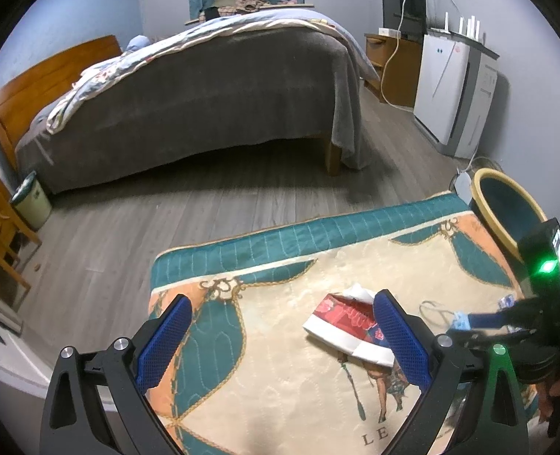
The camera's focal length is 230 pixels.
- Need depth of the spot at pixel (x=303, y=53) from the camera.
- 456 mm
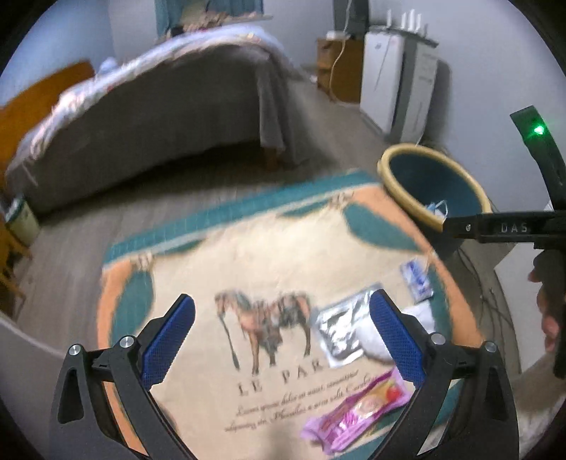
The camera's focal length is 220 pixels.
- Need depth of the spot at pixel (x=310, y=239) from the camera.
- 301 mm
